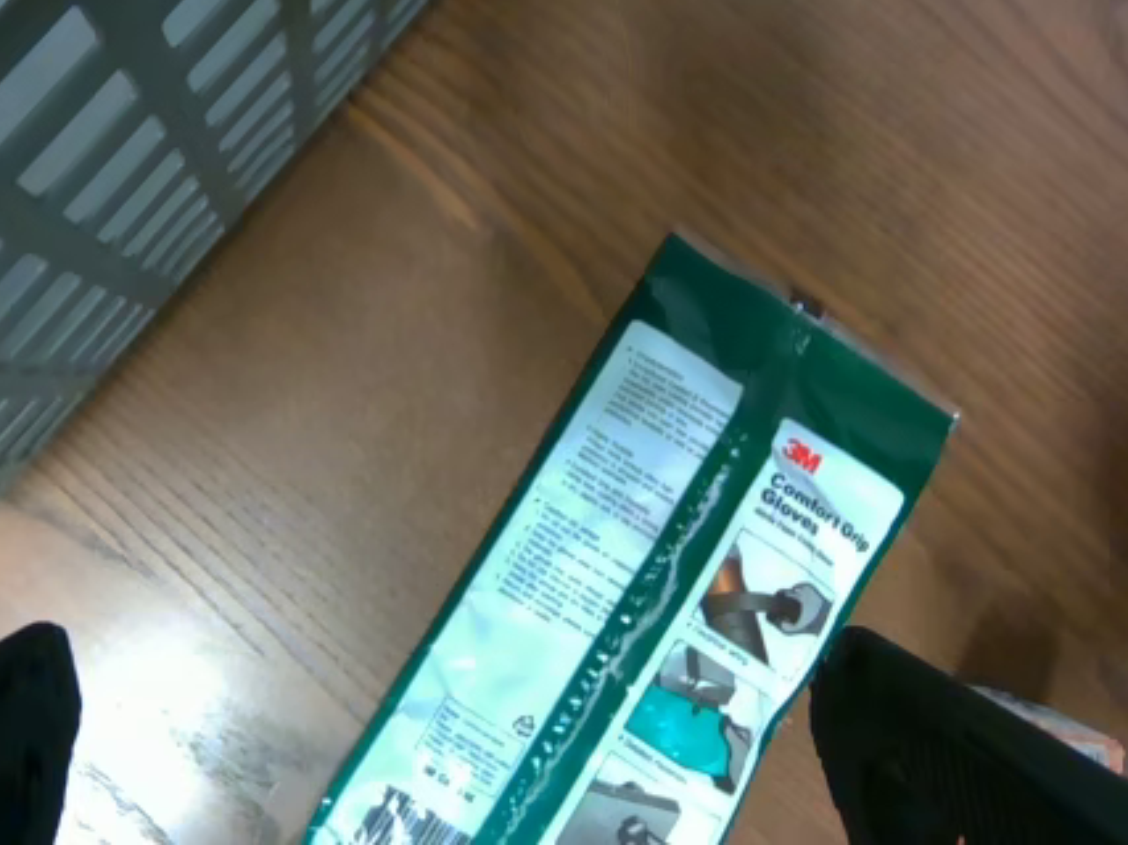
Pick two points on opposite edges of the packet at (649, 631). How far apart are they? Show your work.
Actual size ≈ 12.9 cm
Endpoints: (489, 534), (783, 712)
Size in the image = √((783 - 489)² + (712 - 534)²) = 344 px
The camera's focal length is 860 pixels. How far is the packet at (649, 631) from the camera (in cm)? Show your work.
Depth = focal length × actual size / size in the image = 860 × 12.9 / 344 = 32.2 cm
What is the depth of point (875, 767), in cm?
8.3
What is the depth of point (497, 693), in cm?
31.6
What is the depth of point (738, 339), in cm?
34.3
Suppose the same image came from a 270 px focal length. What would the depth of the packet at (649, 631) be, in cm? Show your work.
Depth = focal length × actual size / size in the image = 270 × 12.9 / 344 = 10.1 cm
